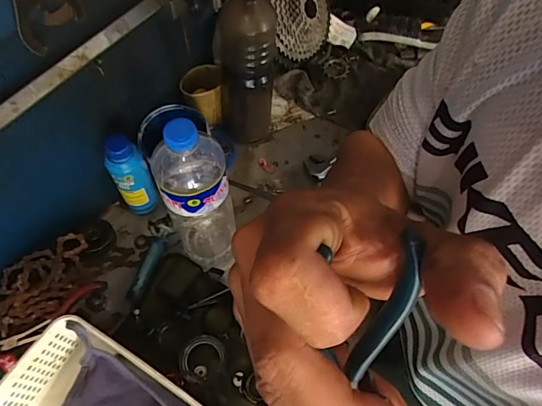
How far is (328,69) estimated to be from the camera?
784 millimetres

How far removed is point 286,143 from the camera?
0.710 metres

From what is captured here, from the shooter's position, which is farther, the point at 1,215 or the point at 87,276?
the point at 87,276

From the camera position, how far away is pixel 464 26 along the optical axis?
0.303 m

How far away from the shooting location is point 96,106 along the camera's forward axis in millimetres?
502

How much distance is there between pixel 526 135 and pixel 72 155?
0.498 metres

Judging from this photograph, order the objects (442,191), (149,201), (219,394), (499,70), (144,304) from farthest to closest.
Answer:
1. (149,201)
2. (144,304)
3. (219,394)
4. (442,191)
5. (499,70)

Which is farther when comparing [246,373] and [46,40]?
[246,373]

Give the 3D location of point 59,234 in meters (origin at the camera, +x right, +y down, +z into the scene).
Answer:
(-0.295, 0.044, 0.577)

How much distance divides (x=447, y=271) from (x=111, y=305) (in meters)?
0.534

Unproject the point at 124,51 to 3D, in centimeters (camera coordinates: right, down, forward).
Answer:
(-19.7, -20.4, 55.6)

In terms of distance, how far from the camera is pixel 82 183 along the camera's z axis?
0.574 meters

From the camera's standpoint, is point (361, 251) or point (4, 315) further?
point (4, 315)

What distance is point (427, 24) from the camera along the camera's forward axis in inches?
32.03

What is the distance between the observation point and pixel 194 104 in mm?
646

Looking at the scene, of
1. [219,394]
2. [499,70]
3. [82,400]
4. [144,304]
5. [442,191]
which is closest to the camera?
[499,70]

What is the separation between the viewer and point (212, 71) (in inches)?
26.58

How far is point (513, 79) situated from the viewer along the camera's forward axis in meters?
0.241

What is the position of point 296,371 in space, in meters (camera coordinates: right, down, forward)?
(0.009, 0.056, 0.139)

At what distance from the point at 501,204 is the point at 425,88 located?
0.125 metres

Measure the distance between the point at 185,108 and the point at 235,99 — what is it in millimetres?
78

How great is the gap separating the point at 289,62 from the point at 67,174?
0.427m

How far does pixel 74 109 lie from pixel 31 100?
71 millimetres
